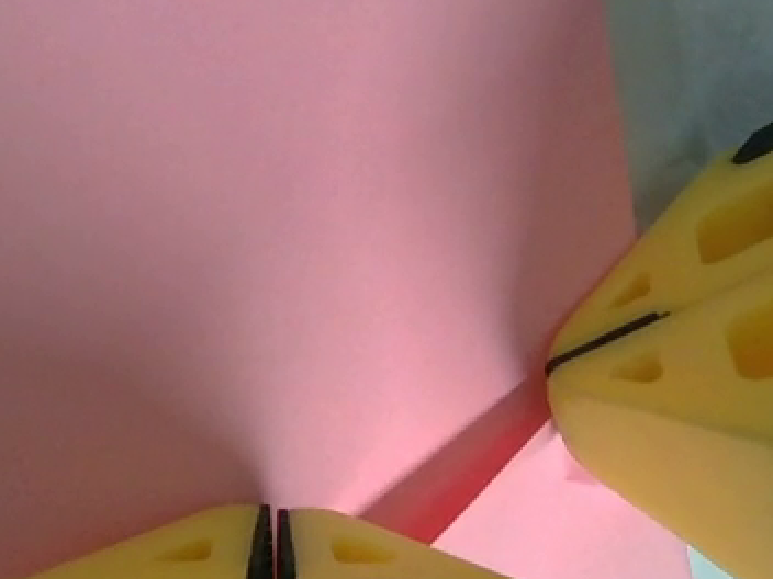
Which direction, up or down in its own view, must the hand go to point right at the sheet located at (128, 95)? Answer in a sentence.
Answer: In the wrist camera image, pointing straight at the sheet located at (128, 95) requires the gripper to move up.
Is the sheet located at (128, 95) sitting left or right of the fingertips? Answer in a sentence.
Answer: To reach the sheet located at (128, 95), the hand has to go left.
How much does the wrist need to advance for the fingertips to be even with the sheet located at (128, 95)? Answer in a sentence.
Answer: Ignoring sideways offset, the sheet located at (128, 95) is ahead of the fingertips along the approach axis by 0.7 cm.
